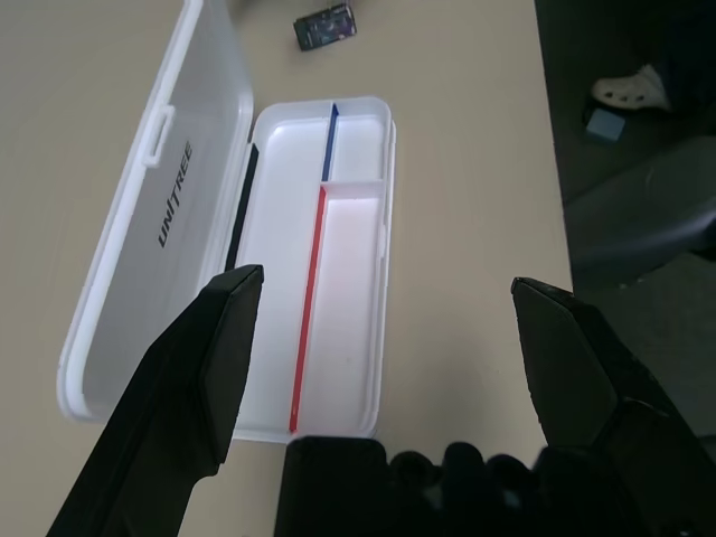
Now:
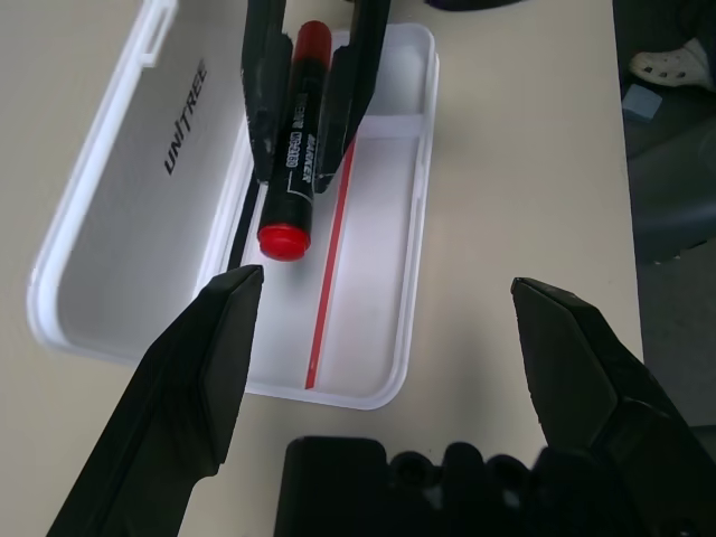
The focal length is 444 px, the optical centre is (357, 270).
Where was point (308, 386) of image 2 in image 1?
[291, 430]
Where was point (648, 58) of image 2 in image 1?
[607, 84]
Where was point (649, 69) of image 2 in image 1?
[610, 95]
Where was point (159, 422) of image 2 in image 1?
on the gripper
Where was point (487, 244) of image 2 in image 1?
[444, 294]
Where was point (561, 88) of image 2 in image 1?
[503, 150]
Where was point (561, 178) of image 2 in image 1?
[506, 232]
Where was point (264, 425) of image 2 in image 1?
[253, 468]
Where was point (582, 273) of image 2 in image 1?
hidden
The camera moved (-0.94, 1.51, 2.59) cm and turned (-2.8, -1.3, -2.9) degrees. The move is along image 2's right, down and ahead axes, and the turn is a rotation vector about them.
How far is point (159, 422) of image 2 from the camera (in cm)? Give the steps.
Match in image 1: it moves with the camera, so can't triangulate
Depth ≈ 7.3 cm
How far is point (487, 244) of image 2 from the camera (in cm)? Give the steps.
Match in image 1: (444, 294)
Lens distortion: small
With the camera's turn undone = (444, 294) rotated by (2.8, 1.3, 2.9) degrees = (454, 277)
Disparity in x = 454 − 487 = -33 px
Pixels from centre = 454 − 357 = 97 px
Depth = (focal length × move right − pixels from centre × move ahead) ÷ disparity = (444 × (-0.94) − 97 × 2.59) ÷ (-33) = (-417.36 − 251.23) ÷ (-33) = -668.59 ÷ (-33) = 20.3 cm
